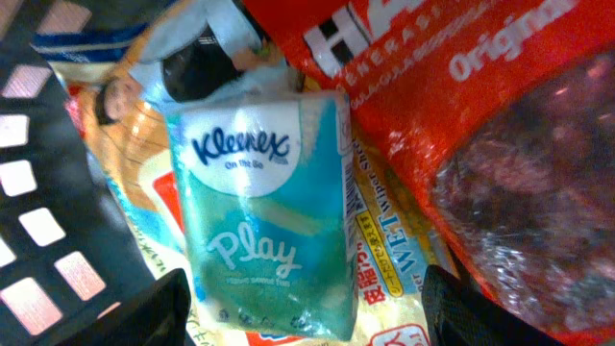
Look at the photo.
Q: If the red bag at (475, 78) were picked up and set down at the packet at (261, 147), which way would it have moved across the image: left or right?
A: left
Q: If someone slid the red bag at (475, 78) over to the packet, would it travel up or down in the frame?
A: down
